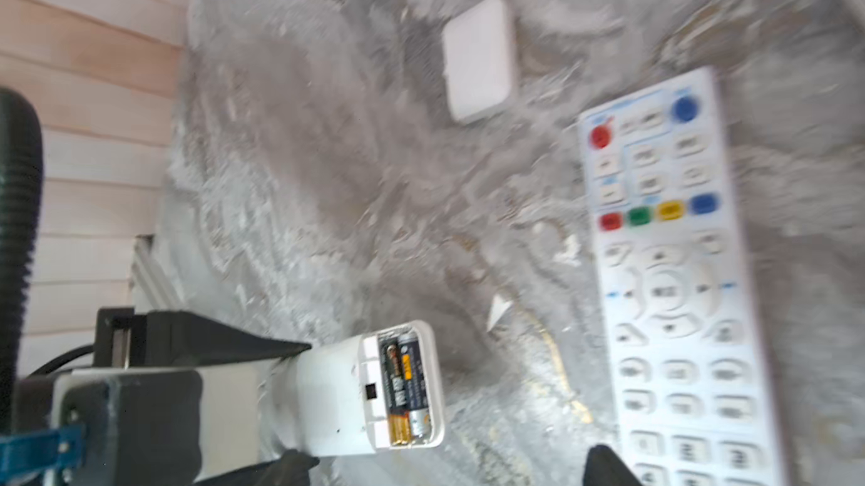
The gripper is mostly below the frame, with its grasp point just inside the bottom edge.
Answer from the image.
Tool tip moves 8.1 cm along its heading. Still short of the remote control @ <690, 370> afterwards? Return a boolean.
false
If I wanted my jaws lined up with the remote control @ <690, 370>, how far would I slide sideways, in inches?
Estimate: 3.3 in right.
